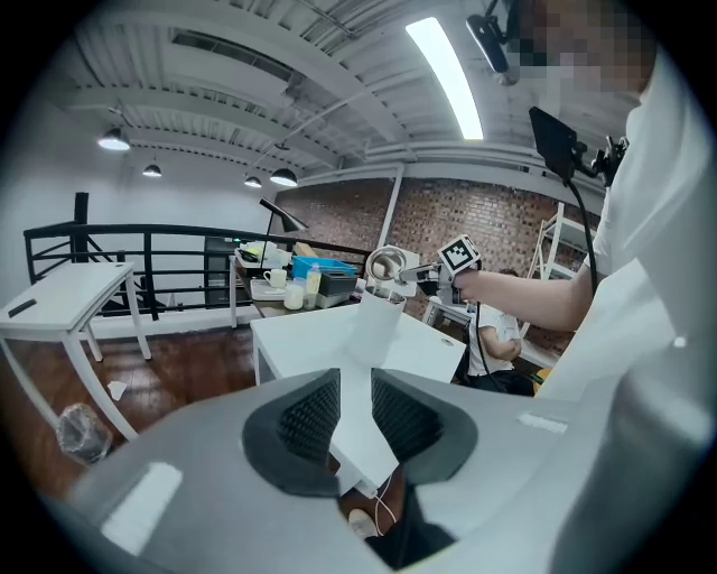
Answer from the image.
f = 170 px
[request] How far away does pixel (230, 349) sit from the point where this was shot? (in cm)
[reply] Somewhere near 124.0 cm.
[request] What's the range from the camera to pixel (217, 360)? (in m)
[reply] Roughly 1.076 m from the viewpoint.
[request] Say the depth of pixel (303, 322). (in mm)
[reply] Somewhere near 647 mm.
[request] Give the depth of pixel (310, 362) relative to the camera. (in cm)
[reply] 45.1 cm, roughly.
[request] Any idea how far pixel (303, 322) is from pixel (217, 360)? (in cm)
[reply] Around 111.2 cm.
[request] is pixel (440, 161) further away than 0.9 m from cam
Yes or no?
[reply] yes
